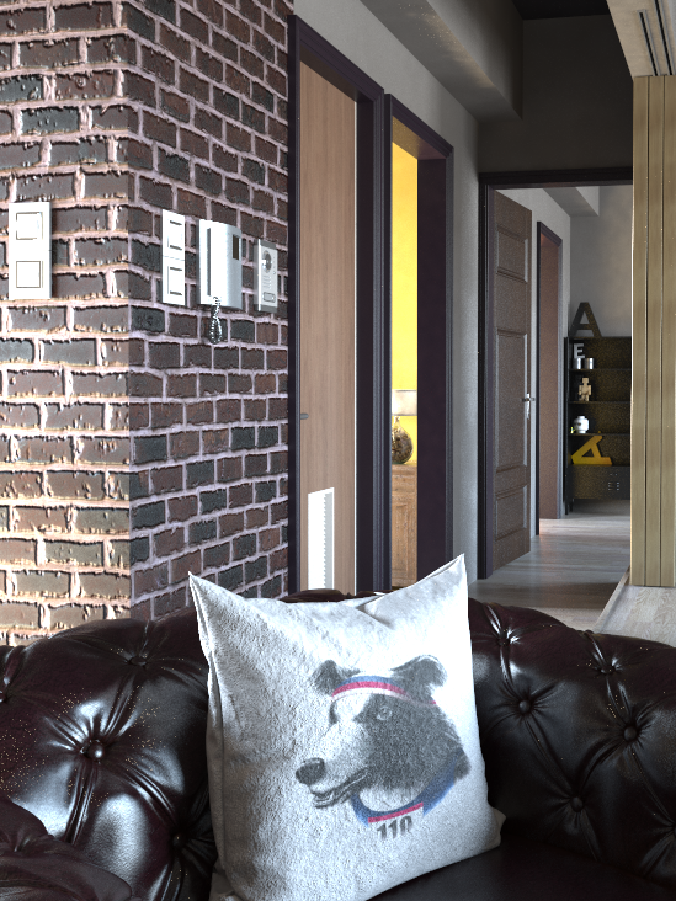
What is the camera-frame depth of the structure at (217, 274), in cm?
338.0
